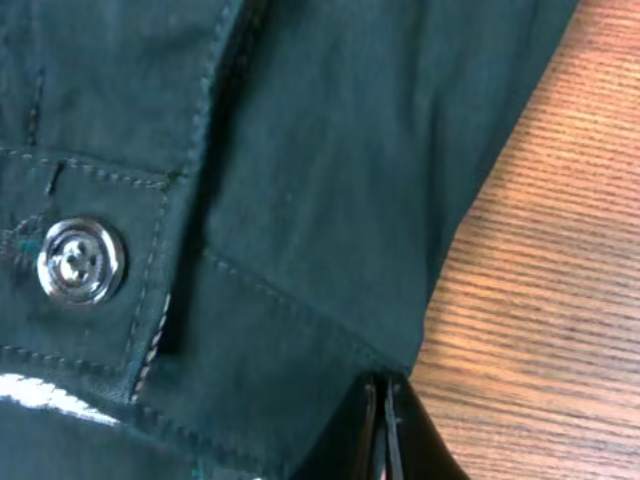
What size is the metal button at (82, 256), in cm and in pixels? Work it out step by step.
True span: about 2.3 cm
Edges: (66, 302), (96, 221)
Apparent span = sqrt((96 - 66)^2 + (302 - 221)^2) = 86 px
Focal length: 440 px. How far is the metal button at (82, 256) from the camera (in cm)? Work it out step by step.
Depth = focal length * true span / apparent span = 440 * 2.3 / 86 = 11.8 cm
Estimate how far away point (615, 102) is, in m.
0.12
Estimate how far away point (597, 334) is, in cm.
12.1
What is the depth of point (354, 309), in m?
0.12
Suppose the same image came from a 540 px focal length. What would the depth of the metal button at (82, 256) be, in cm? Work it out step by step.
Depth = focal length * true span / apparent span = 540 * 2.3 / 86 = 14.4 cm
